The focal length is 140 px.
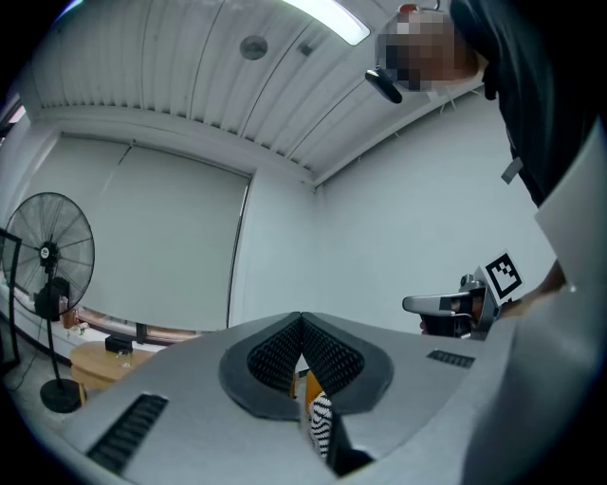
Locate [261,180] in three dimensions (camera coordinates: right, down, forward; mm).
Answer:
(-503, -793, 1700)

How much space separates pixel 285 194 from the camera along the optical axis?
6.176ft

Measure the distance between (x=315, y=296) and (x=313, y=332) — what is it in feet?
5.90

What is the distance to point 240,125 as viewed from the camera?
1.39 metres

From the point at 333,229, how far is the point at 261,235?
0.92 m

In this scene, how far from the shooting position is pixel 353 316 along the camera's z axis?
133.0cm

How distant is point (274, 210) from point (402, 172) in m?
1.49

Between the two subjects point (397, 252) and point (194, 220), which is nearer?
point (397, 252)

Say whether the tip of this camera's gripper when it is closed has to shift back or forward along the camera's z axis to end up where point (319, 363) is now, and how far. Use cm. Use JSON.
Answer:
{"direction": "back", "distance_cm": 3.2}

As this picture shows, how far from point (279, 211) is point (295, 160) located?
34.97 inches

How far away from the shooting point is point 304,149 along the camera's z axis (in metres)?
1.77

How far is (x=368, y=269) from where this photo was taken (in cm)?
134.1

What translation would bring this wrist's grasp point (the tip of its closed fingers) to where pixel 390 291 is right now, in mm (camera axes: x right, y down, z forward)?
(780, 377, 1003)

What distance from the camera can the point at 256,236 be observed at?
1510 millimetres

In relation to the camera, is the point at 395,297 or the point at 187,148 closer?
the point at 395,297

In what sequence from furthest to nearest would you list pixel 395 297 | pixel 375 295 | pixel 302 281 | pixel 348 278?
pixel 302 281 > pixel 348 278 > pixel 375 295 > pixel 395 297

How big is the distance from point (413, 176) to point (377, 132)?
0.70m

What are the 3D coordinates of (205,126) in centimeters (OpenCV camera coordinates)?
(-115.5, -141.0, 125.1)

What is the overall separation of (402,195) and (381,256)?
0.63 m

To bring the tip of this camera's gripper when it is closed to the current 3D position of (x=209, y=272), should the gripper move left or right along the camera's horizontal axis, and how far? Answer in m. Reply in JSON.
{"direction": "left", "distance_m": 0.935}

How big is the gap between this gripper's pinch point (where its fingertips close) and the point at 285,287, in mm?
1539

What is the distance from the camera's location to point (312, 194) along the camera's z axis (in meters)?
2.21

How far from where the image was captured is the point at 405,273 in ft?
3.43

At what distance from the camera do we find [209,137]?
126.8cm

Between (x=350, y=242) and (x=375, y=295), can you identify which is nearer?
(x=375, y=295)

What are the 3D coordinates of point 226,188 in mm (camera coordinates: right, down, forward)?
(-915, -661, 1580)

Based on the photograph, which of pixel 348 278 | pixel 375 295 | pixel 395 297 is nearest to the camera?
pixel 395 297
